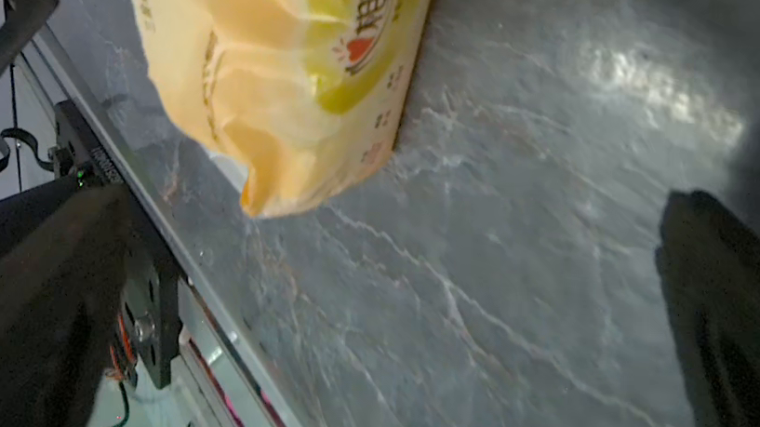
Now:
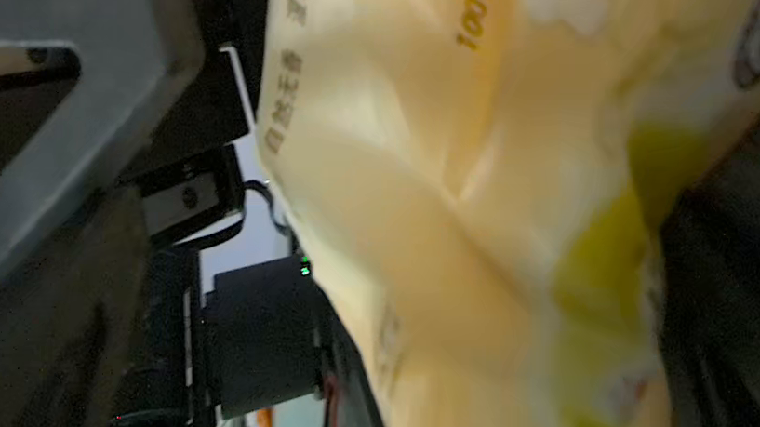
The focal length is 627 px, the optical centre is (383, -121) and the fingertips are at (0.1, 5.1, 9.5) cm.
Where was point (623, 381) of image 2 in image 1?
[341, 43]
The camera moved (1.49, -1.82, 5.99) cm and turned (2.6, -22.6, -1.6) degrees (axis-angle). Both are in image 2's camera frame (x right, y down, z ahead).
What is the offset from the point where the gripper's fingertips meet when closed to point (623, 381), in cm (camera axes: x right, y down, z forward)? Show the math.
Match in image 1: (341, 43)
Lens distortion: small
With the camera's turn undone = (341, 43) rotated by (-2.6, 22.6, 1.6) degrees = (592, 86)
Parallax in y = 86 - 381 = -295 px
Pixels from centre = 86 - (-121) = 207 px
Depth = (focal length * move down - pixels from centre * move ahead) / parallax = (627 * (-1.82) - 207 * 5.99) / (-295) = (-1141.14 - 1239.93) / (-295) = -2381.07 / (-295) = 8.1 cm
Right of the camera ≈ 3.1 cm
Down from the camera ≈ 6.1 cm
Offset = (right, down, depth) - fingertips = (3.1, 6.1, 8.1) - (0.1, 5.1, 9.5) = (3.0, 1.0, -1.4) cm
Is that point where the fingertips would close? maybe
